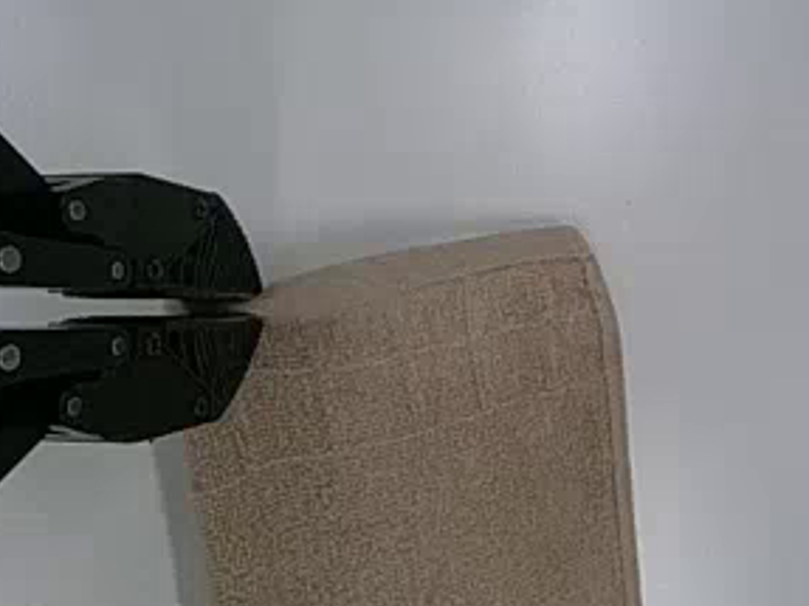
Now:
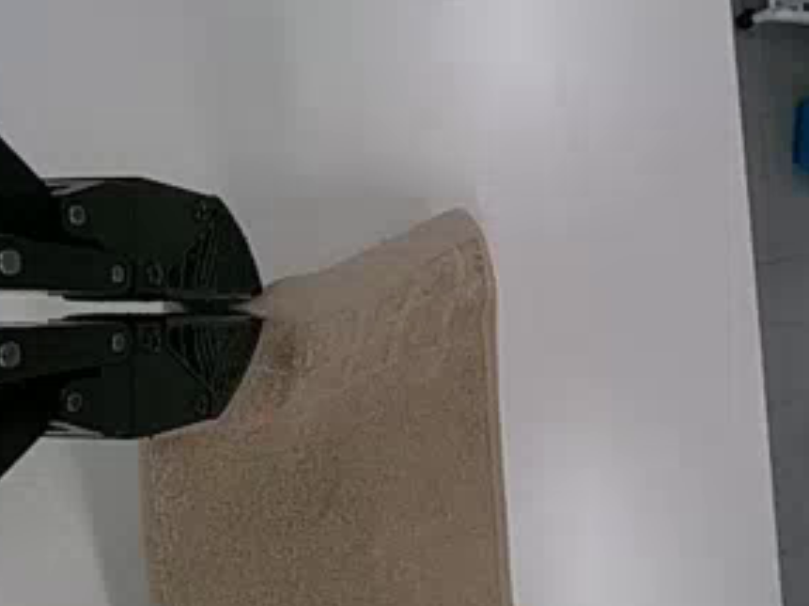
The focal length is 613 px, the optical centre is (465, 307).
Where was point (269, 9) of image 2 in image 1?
[316, 6]
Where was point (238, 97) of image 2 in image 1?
[273, 114]
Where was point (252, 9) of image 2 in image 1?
[295, 6]
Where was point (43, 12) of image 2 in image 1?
[35, 5]
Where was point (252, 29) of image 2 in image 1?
[294, 30]
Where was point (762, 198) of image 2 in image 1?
out of view
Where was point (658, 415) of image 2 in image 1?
[763, 507]
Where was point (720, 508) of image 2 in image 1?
out of view
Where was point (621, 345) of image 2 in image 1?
[724, 422]
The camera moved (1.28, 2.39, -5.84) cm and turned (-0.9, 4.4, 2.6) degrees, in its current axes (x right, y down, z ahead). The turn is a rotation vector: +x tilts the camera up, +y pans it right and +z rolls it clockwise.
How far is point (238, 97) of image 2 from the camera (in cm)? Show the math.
Same point in image 1: (273, 114)
Lens distortion: small
Corrected for the turn = (273, 114) rotated by (0.9, -4.4, -2.6) degrees = (210, 108)
Shift in x = 210 - 238 = -28 px
Pixels from centre = 210 - 465 = -255 px
Depth = (focal length × move right - pixels from centre × move ahead) / shift = (613 × 1.28 - (-255) × (-5.84)) / (-28) = (784.64 - 1489.2) / (-28) = -704.56 / (-28) = 25.2 cm
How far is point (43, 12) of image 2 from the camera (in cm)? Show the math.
Same point in image 1: (35, 5)
Lens distortion: small
Corrected for the turn = (35, 5) rotated by (0.9, -4.4, -2.6) degrees = (-58, -4)
Shift in x = -58 - 43 = -101 px
Pixels from centre = -58 - 465 = -523 px
Depth = (focal length × move right - pixels from centre × move ahead) / shift = (613 × 1.28 - (-523) × (-5.84)) / (-101) = (784.64 - 3054.32) / (-101) = -2269.68 / (-101) = 22.5 cm
